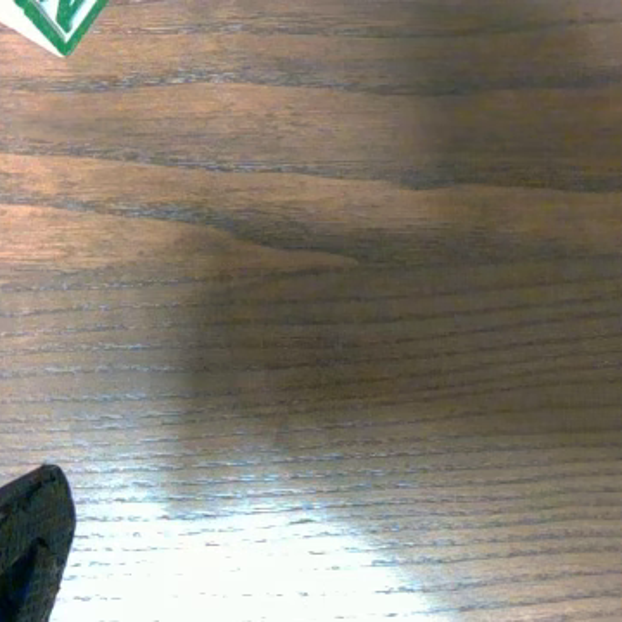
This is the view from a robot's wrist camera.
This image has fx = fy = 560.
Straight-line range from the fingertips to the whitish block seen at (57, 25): 142 mm.
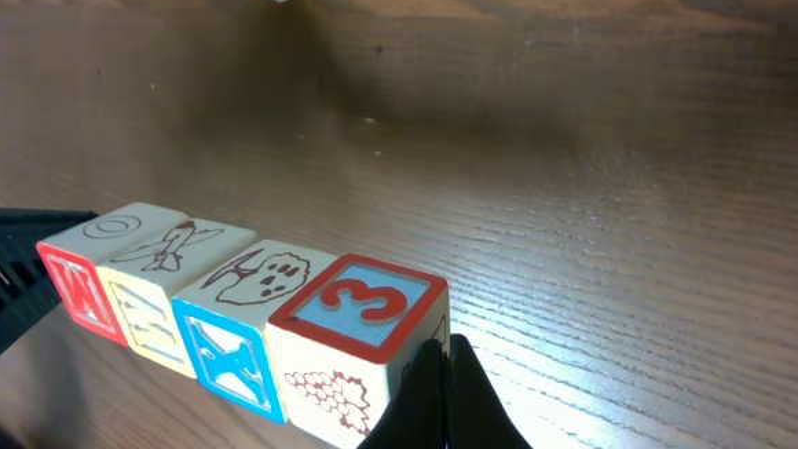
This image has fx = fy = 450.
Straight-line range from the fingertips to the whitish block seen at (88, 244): 108 mm.
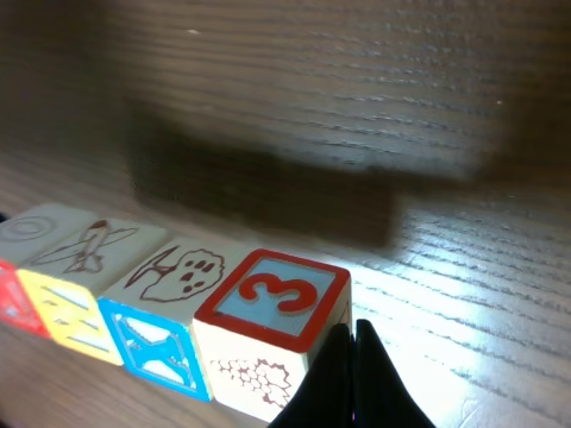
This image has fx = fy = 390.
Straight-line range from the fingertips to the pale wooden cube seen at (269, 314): 20 mm.
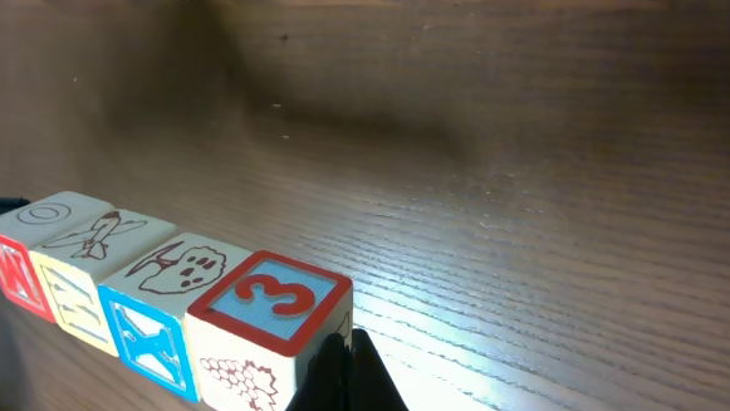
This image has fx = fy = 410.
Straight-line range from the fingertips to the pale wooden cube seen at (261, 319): 20 mm.
